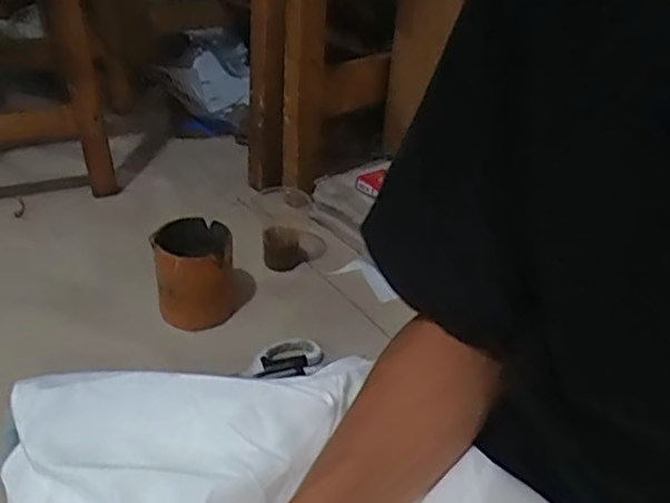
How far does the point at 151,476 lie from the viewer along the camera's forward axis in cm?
36.2

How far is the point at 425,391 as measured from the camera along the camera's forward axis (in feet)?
1.211

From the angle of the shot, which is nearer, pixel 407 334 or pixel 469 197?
pixel 469 197

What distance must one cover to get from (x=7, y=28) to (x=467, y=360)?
120.6 cm

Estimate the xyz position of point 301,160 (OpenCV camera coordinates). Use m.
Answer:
(-0.049, -0.130, 0.915)

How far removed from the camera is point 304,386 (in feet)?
1.369

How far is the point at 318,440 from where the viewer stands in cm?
40.0

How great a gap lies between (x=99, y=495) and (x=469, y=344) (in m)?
0.228

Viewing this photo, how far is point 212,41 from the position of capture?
1394 millimetres

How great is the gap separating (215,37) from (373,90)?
559 mm

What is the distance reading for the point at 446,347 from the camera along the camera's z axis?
1.247 ft

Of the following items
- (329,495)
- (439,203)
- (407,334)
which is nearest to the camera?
(329,495)

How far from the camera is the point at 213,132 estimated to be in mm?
1126

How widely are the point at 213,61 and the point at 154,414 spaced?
1.094 meters

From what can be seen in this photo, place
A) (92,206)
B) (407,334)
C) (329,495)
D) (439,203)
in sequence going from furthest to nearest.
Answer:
(92,206)
(407,334)
(439,203)
(329,495)

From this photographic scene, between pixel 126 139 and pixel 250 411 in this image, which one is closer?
pixel 250 411

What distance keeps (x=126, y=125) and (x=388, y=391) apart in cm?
91.9

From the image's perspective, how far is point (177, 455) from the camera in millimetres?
370

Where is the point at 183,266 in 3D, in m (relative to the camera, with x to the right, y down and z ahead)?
(-0.153, 0.015, 0.640)

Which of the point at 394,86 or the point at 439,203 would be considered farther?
the point at 394,86

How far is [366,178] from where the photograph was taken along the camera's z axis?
83.9 centimetres

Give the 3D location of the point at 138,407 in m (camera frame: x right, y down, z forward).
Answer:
(-0.121, 0.096, 0.391)

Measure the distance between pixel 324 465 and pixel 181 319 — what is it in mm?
353
